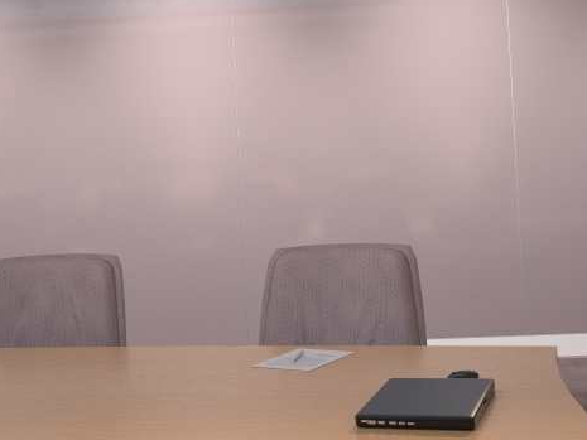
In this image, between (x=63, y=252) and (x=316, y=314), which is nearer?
(x=316, y=314)

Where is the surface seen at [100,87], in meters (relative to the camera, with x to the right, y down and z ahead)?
(-1.12, -0.77, 6.41)

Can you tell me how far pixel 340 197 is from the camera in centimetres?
635

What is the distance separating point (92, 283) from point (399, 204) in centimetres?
295

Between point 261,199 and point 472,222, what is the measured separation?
119 centimetres

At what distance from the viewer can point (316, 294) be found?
3574 millimetres

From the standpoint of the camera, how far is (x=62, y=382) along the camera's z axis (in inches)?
107

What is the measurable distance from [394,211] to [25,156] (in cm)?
215

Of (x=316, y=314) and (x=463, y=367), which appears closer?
(x=463, y=367)

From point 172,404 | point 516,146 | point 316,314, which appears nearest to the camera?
point 172,404

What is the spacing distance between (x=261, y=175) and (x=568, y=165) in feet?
5.63

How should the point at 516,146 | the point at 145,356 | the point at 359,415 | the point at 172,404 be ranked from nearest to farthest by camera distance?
1. the point at 359,415
2. the point at 172,404
3. the point at 145,356
4. the point at 516,146

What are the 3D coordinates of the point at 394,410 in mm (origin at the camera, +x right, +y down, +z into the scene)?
(194, 364, 2186)

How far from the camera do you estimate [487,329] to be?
6.35 m

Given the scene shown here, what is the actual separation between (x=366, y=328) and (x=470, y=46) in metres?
3.11

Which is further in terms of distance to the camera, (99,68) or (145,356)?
(99,68)

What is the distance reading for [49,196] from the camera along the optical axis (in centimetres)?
649

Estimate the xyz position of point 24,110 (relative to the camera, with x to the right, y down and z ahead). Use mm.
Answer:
(-1564, -638, 6459)

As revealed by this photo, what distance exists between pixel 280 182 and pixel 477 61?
130 cm

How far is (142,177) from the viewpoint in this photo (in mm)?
6432

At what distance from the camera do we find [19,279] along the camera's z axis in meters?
3.75

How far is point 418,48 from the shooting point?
625cm

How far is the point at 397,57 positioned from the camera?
627 cm
